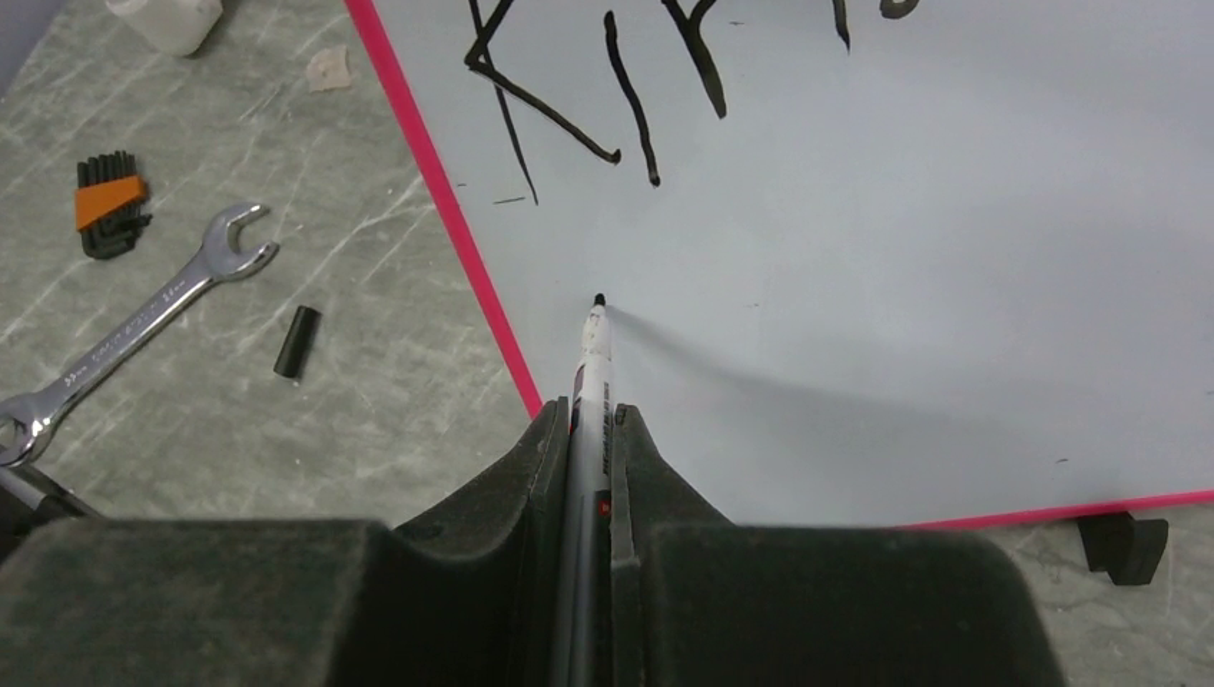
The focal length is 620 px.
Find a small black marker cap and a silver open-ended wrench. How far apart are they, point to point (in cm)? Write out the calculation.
Small black marker cap: pixel (292, 342), depth ≈ 35.4 cm
Silver open-ended wrench: pixel (145, 319), depth ≈ 37.9 cm
Difference in the image plane ≈ 10.7 cm
Depth difference = 37.9 - 35.4 = 2.5 cm
Distance = √(difference in the image plane² + depth difference²) = √(10.7² + 2.5²) = 11.0 cm
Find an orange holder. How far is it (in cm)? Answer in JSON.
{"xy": [110, 205], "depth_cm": 40.4}
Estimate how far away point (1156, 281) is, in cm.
18.3
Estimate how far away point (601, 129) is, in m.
0.158
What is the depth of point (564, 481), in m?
0.114
